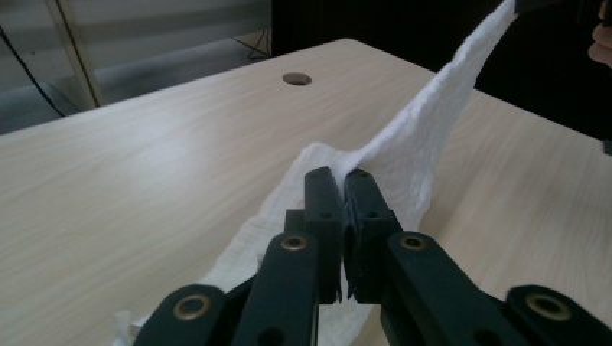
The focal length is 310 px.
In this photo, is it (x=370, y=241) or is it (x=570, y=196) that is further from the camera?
(x=570, y=196)

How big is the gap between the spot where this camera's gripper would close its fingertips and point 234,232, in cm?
18.8

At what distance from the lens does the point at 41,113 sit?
1.367m

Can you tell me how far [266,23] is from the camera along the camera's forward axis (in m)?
1.845

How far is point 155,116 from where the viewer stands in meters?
0.398

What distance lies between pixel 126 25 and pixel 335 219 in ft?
5.054

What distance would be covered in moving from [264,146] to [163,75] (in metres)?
1.627

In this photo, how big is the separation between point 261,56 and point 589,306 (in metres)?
2.077

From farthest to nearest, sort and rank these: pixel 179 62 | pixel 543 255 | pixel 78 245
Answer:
pixel 179 62 → pixel 543 255 → pixel 78 245

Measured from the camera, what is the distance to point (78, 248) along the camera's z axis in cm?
25.3

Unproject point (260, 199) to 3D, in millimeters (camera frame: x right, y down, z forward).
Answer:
(-46, 26, 314)

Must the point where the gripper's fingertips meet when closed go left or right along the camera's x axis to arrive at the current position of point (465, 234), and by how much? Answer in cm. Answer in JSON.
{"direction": "right", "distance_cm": 14.8}

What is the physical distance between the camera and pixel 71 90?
4.396 ft

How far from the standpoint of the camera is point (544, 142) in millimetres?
456

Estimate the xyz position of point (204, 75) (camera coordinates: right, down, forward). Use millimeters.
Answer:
(-584, -560, 1790)

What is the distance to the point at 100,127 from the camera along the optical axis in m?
0.370

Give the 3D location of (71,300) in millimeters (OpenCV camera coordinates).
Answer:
(-168, 91, 223)

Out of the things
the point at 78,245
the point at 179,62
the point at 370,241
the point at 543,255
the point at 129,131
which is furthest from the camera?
the point at 179,62

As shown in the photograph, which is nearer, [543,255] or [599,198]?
[543,255]

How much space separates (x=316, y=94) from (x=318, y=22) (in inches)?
40.02

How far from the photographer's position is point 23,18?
1.024 metres

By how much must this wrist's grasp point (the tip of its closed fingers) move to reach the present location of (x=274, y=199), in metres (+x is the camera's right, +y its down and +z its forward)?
(-0.041, 0.019, 0.201)

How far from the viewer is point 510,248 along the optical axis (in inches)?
11.86

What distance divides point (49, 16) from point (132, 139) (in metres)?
1.107

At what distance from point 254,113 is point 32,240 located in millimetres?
269

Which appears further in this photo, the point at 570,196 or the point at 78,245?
the point at 570,196

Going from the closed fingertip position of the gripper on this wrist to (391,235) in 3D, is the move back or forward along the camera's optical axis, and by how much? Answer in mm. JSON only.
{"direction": "back", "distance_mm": 40}
